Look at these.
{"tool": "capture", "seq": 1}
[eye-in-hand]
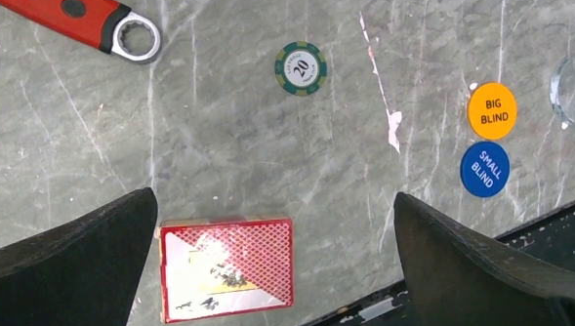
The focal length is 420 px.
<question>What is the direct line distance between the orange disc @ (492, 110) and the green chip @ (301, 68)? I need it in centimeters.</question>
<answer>17 cm.</answer>
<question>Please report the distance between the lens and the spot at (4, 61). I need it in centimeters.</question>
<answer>26 cm.</answer>
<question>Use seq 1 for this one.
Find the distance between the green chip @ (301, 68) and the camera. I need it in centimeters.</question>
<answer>31 cm.</answer>
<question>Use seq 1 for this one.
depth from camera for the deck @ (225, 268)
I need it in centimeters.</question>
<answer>29 cm.</answer>
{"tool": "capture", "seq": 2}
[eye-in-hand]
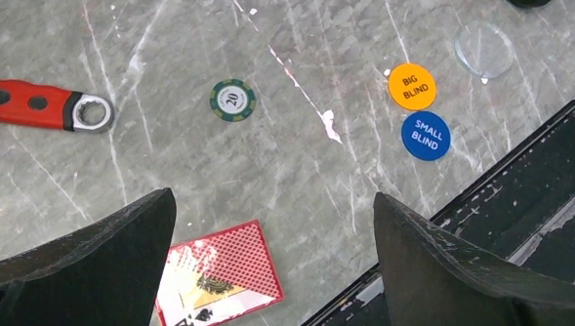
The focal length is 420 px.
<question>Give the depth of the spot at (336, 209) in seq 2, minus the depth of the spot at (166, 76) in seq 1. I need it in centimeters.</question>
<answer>8 cm.</answer>
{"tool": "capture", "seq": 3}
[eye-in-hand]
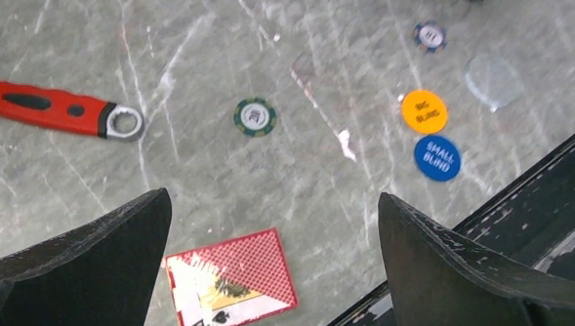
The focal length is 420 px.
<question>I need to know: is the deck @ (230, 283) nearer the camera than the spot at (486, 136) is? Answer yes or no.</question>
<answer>Yes.</answer>
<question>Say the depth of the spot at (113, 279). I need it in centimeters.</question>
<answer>10 cm.</answer>
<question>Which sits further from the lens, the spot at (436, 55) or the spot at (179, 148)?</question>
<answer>The spot at (436, 55).</answer>
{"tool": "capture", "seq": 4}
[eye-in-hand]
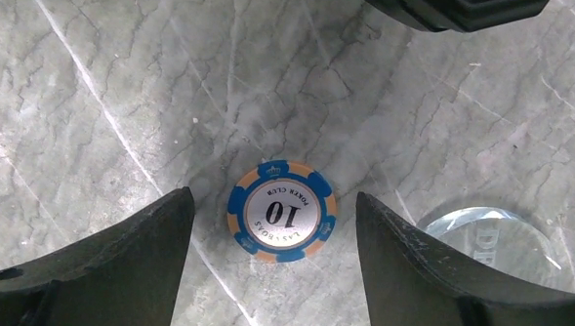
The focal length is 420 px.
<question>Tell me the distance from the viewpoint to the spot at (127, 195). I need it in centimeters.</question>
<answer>15 cm.</answer>
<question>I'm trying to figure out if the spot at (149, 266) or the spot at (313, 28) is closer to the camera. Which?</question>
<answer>The spot at (149, 266).</answer>
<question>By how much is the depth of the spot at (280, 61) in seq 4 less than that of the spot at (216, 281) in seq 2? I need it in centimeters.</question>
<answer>18 cm.</answer>
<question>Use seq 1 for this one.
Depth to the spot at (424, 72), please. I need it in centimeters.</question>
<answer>34 cm.</answer>
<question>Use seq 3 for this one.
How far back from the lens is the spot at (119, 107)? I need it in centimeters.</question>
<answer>37 cm.</answer>
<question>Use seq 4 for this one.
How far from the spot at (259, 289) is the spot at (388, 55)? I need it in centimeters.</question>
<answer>10 cm.</answer>
